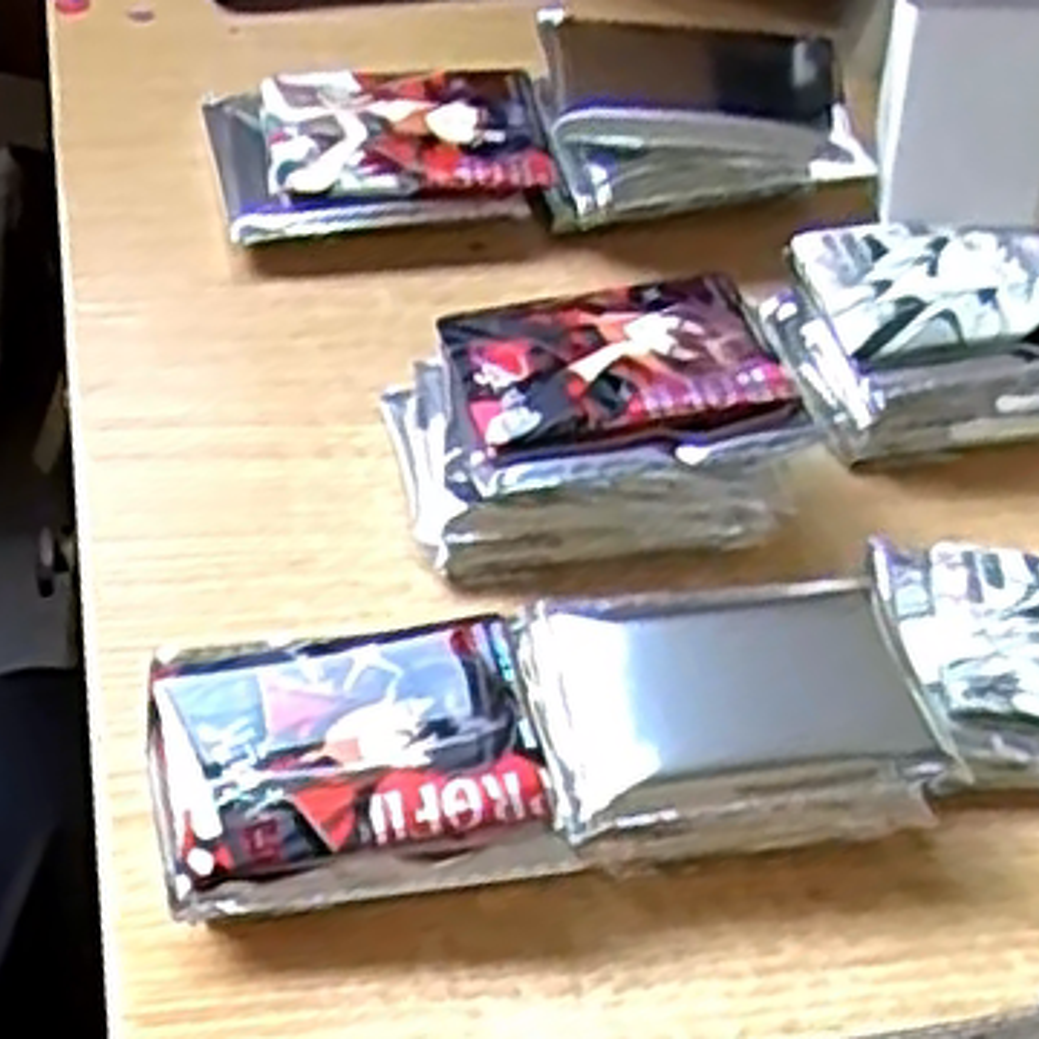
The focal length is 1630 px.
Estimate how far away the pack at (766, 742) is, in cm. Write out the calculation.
Edges: (541, 739), (920, 696)
Physical size ≈ 9.2 cm
Size in pixels = √((920 - 541)² + (739 - 696)²) = 381 px
Distance from the camera = focal length × physical size / size in pixels = 1630 × 9.2 / 381 = 39.4 cm
